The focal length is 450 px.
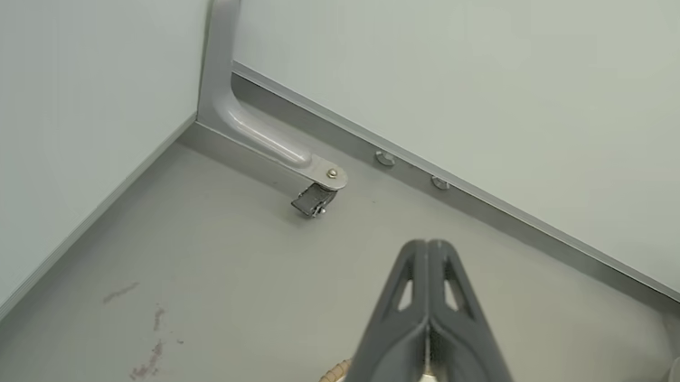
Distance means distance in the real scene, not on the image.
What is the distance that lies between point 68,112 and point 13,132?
0.048 m

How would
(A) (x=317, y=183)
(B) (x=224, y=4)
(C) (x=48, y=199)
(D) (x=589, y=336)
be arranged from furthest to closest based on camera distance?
(D) (x=589, y=336) > (A) (x=317, y=183) > (B) (x=224, y=4) > (C) (x=48, y=199)

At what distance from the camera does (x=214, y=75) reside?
1.800 ft

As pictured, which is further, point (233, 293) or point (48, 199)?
point (233, 293)

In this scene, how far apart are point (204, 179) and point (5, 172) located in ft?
1.019

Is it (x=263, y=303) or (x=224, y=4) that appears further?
(x=263, y=303)

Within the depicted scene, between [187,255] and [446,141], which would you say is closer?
[187,255]

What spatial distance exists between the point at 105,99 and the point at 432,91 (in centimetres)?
39.2

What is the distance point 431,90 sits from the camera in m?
0.619

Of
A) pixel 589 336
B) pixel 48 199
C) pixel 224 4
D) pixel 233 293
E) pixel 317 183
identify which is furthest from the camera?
pixel 589 336

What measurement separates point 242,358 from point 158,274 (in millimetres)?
135

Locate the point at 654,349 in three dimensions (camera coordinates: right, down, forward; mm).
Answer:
(571, 287, 702)

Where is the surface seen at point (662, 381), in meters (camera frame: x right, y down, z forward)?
(0.452, 0.268, 0.535)

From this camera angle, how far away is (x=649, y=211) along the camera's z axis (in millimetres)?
629

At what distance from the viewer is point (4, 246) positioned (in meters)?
0.357

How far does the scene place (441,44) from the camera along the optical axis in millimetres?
574

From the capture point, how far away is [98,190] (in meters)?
0.450

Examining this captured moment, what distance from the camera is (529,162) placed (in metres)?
0.642

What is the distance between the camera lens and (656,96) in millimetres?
524

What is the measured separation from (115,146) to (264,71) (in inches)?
11.23

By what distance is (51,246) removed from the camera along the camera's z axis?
1.362ft

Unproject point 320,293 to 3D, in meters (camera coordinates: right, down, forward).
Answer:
(-0.024, 0.133, 0.572)

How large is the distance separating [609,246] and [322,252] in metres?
0.491
